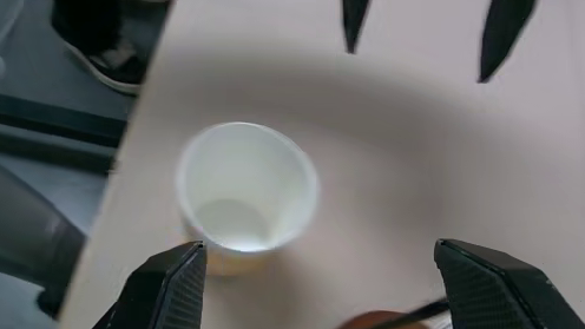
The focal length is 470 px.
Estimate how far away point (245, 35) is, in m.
0.38
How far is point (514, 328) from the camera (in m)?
0.07
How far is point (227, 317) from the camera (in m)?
0.29
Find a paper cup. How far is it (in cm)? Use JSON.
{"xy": [245, 181], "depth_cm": 29.4}
